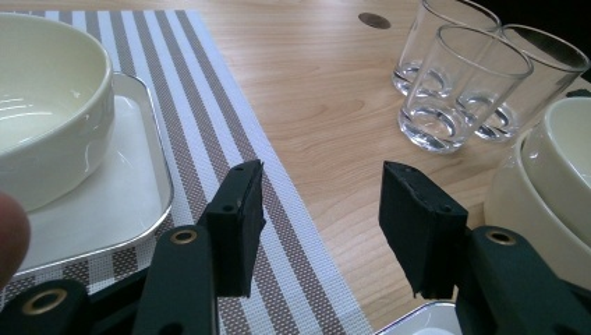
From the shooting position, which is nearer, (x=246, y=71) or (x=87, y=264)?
(x=87, y=264)

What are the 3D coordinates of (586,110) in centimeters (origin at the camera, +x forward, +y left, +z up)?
(19.1, -18.5, 3.6)

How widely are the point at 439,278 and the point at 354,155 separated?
175 millimetres

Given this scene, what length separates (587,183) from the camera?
136 mm

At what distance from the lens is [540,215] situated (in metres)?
0.155

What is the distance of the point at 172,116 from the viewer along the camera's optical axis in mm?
238

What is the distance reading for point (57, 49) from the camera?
0.179 m

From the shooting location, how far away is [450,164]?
262 millimetres

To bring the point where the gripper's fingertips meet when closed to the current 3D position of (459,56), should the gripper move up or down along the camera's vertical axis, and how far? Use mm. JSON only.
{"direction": "up", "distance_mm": 84}

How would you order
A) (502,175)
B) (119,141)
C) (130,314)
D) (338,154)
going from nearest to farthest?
(130,314)
(502,175)
(119,141)
(338,154)

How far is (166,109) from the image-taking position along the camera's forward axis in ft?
0.794

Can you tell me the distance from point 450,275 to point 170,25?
1.169 ft

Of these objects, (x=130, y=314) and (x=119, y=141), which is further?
(x=119, y=141)

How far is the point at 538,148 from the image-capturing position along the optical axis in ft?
0.532

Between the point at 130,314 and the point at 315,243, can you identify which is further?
the point at 315,243

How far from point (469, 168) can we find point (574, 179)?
0.125 metres

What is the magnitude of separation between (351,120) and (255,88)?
0.307 ft

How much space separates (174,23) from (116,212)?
0.798 ft

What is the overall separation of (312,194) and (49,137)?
14.9cm

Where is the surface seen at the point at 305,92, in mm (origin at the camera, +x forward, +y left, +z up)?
(291, -10, 72)

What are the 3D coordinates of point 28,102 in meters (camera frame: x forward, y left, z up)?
(0.193, 0.171, 0.042)

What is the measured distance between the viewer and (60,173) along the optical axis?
0.145m

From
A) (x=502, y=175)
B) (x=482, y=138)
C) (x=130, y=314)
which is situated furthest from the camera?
(x=482, y=138)

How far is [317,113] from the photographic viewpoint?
0.896 ft

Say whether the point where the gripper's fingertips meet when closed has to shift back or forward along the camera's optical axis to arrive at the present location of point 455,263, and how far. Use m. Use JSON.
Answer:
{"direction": "back", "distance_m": 0.040}

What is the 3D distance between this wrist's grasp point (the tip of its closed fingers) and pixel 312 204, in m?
0.097

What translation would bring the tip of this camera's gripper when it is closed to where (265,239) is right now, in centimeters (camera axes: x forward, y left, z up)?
(7.2, 2.8, -3.7)
